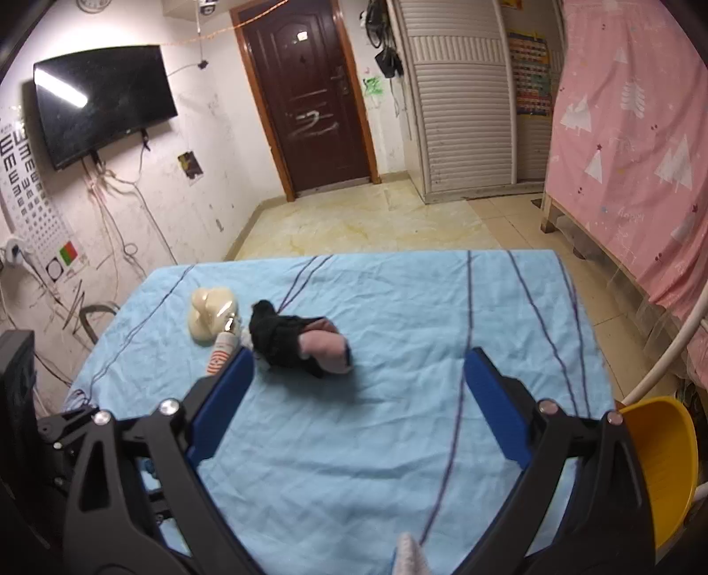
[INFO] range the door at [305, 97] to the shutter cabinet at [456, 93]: 50 in.
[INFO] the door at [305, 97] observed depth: 77 in.
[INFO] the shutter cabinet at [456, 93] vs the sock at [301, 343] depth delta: 48 in.
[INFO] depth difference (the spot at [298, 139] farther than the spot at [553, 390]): 81 in.
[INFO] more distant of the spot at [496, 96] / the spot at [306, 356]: The spot at [496, 96].
